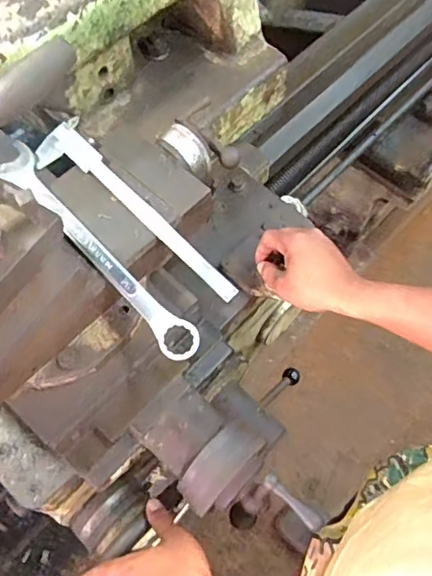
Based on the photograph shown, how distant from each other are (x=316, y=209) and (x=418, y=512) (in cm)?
129.4

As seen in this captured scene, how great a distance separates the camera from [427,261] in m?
1.726

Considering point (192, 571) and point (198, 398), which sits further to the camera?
point (198, 398)

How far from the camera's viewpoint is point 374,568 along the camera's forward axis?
400mm

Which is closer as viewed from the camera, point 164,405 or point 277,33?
point 164,405

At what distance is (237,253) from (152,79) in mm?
289

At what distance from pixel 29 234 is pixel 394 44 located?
846 millimetres

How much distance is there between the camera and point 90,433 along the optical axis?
590 mm

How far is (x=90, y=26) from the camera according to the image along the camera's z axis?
620 mm

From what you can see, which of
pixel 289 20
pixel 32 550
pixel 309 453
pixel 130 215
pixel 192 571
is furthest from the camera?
pixel 309 453

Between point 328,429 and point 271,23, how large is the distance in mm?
1022

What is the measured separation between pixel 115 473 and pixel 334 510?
3.305ft

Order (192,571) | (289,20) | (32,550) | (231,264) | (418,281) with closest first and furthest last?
1. (192,571)
2. (231,264)
3. (289,20)
4. (32,550)
5. (418,281)

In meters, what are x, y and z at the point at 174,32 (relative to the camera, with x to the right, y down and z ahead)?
(-0.060, -0.372, 0.801)

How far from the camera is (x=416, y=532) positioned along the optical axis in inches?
15.52

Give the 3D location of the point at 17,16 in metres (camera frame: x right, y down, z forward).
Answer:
(-0.203, -0.277, 0.566)

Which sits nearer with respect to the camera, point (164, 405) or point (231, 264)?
point (164, 405)

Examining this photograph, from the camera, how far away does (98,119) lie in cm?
74.9

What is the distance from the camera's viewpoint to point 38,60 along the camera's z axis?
396 mm

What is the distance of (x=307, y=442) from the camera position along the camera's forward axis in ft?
4.839

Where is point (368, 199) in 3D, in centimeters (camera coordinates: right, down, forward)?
(43.8, -25.5, 155.5)

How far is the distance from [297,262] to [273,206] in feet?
0.561

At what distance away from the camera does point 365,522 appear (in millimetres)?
480
